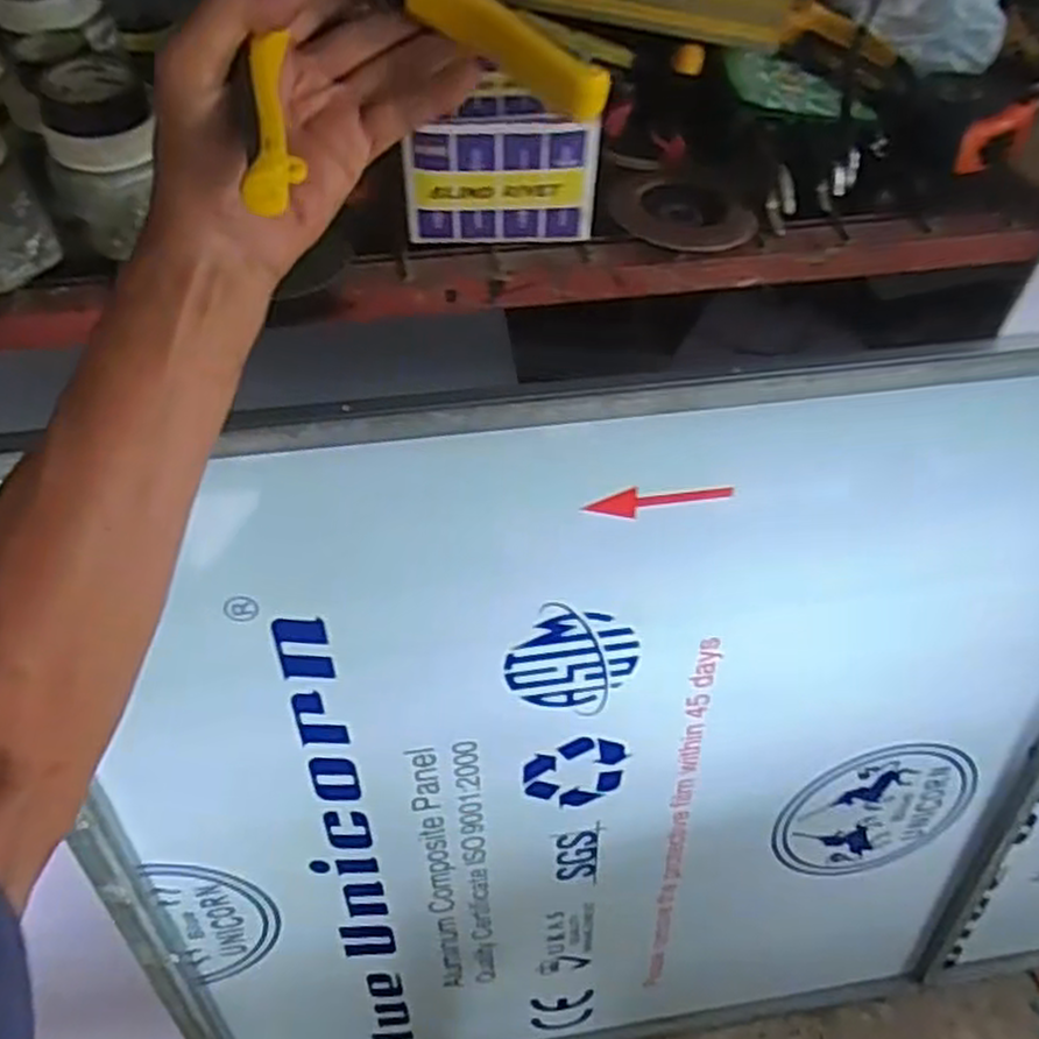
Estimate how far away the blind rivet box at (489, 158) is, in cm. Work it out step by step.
Opposite edges: (402, 158), (599, 158)
Actual span ≈ 11.6 cm
Apparent span = 599 - 402 = 197 px
Focal length ≈ 860 px
Depth = focal length · actual span / apparent span = 860 · 11.6 / 197 = 50.6 cm
